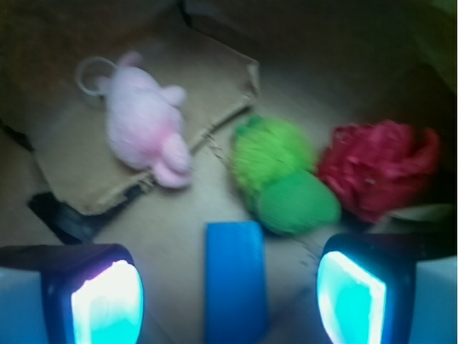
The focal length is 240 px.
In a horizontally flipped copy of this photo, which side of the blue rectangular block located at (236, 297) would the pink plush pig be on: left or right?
right
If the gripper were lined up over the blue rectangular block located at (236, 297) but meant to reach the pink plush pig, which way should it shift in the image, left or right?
left
